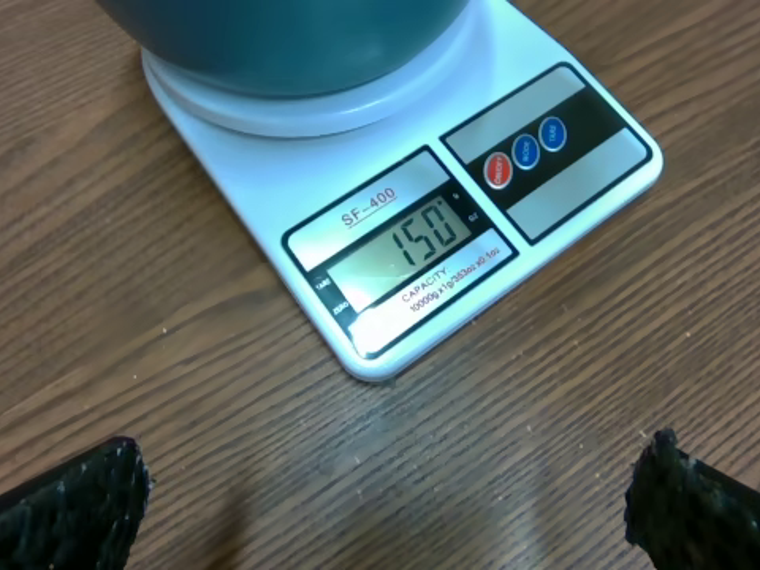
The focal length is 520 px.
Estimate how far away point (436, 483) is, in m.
0.17
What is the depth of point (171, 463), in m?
0.17
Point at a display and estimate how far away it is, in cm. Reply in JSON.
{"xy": [421, 236], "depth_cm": 18.5}
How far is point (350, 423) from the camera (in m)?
0.18
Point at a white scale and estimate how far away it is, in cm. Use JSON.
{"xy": [412, 184], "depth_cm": 19.1}
